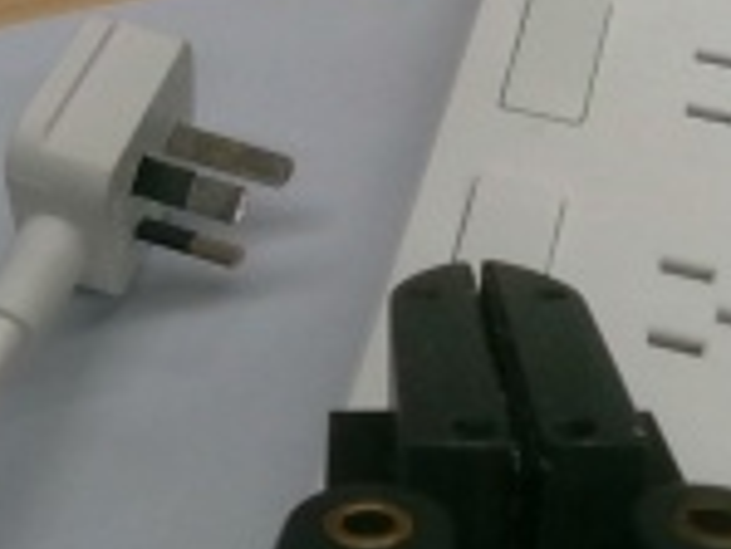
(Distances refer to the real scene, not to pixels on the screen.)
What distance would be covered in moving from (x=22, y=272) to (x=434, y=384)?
9.1 centimetres

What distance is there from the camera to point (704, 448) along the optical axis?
0.14 meters

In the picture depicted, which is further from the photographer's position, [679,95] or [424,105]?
[424,105]

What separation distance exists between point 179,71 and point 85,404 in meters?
0.06

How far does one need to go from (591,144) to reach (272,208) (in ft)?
0.19

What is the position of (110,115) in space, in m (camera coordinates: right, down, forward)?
(-0.038, -0.024, 0.160)

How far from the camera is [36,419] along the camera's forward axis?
17.0 centimetres

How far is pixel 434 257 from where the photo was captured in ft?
0.52

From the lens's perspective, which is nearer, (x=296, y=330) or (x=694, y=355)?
(x=694, y=355)

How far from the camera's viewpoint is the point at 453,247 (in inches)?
6.26

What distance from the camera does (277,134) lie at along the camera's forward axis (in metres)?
0.20

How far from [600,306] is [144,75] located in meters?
0.08

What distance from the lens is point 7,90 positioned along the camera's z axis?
0.679ft

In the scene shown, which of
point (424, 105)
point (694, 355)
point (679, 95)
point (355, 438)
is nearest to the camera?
point (355, 438)

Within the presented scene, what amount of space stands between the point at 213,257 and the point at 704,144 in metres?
0.08

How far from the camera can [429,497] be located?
0.08 m

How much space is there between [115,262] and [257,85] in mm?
55

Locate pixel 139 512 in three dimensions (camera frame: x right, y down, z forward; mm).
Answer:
(-34, 36, 161)

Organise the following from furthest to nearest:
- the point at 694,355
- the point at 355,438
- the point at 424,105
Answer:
the point at 424,105 > the point at 694,355 > the point at 355,438

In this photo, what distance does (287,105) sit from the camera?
20.7 centimetres

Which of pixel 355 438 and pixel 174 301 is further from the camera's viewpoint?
pixel 174 301

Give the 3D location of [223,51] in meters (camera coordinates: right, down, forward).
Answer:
(-0.029, -0.045, 0.215)

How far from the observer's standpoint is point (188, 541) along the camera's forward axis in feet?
0.52
